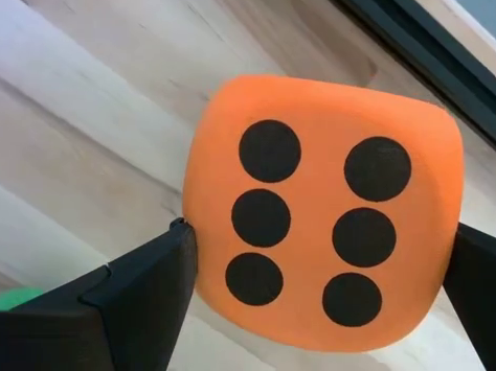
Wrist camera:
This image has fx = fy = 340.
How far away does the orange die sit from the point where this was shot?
About 3.7 in from the camera.

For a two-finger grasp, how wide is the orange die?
Looks like 3.1 in.

